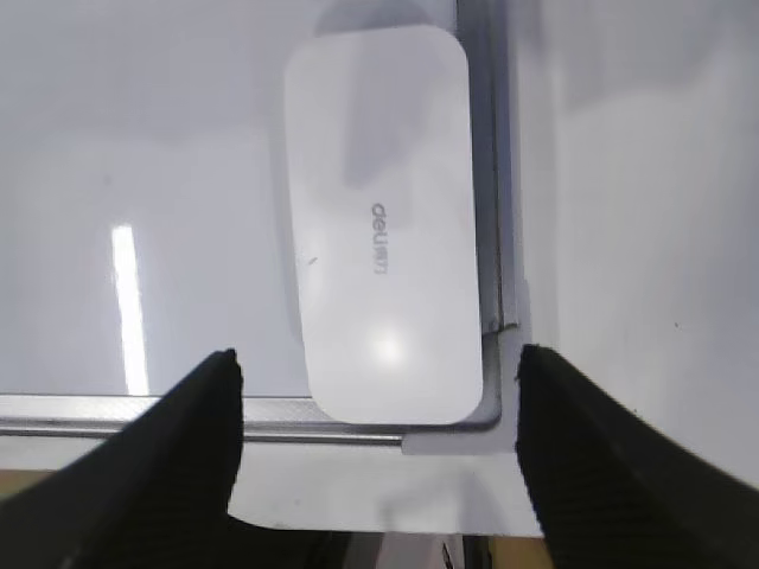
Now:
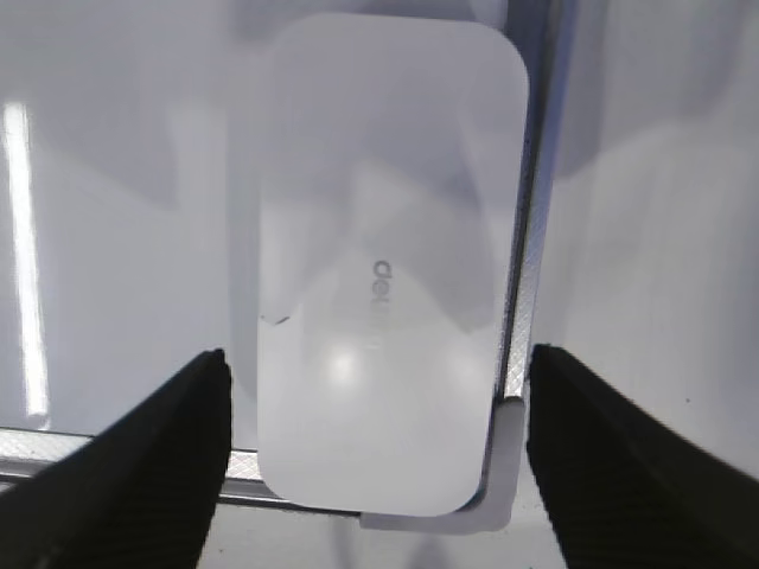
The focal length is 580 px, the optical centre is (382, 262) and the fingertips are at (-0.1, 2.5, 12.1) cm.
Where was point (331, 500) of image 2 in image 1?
[370, 415]
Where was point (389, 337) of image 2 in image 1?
[392, 266]
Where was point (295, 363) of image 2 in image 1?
[326, 295]
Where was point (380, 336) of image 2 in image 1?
[385, 265]
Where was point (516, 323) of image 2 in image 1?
[502, 260]
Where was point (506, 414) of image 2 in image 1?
[508, 339]
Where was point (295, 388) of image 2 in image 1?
[328, 314]
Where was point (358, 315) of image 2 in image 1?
[366, 250]
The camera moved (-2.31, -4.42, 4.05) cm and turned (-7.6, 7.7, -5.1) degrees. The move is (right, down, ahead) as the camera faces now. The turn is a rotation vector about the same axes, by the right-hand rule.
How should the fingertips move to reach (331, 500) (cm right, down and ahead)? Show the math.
In image 1: (370, 415)
Lens distortion: small
Corrected for the turn = (370, 415) rotated by (7.6, -7.7, 5.1) degrees = (283, 331)
Parallax in y = 331 - 500 = -169 px
Pixels from centre = 331 - 262 = 69 px
Depth = (focal length * move down - pixels from centre * move ahead) / parallax = (580 * (-4.42) - 69 * 4.05) / (-169) = (-2563.6 - 279.45) / (-169) = -2843.05 / (-169) = 16.8 cm
Right of the camera = (x - centre x) * depth / focal length = (331 - 382) * 16.8 / 580 = -1.5 cm
Down from the camera = (y - centre y) * depth / focal length = (500 - 262) * 16.8 / 580 = 6.9 cm
From the fingertips = (right, down, depth) - fingertips = (-1.5, 6.9, 16.8) - (-0.1, 2.5, 12.1) = (-1.4, 4.4, 4.7) cm
Would closing now pinch that exact spot? no
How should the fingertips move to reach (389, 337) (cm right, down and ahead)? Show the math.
In image 1: (392, 266)
Lens distortion: small
Corrected for the turn = (392, 266) rotated by (7.6, -7.7, 5.1) degrees = (317, 186)
Parallax in y = 186 - 337 = -151 px
Pixels from centre = 186 - 262 = -76 px
Depth = (focal length * move down - pixels from centre * move ahead) / parallax = (580 * (-4.42) - (-76) * 4.05) / (-151) = (-2563.6 - (-307.8)) / (-151) = -2255.8 / (-151) = 14.9 cm
Right of the camera = (x - centre x) * depth / focal length = (389 - 382) * 14.9 / 580 = 0.2 cm
Down from the camera = (y - centre y) * depth / focal length = (337 - 262) * 14.9 / 580 = 1.9 cm
From the fingertips = (right, down, depth) - fingertips = (0.2, 1.9, 14.9) - (-0.1, 2.5, 12.1) = (0.3, -0.6, 2.8) cm
Would closing now pinch that exact spot? no
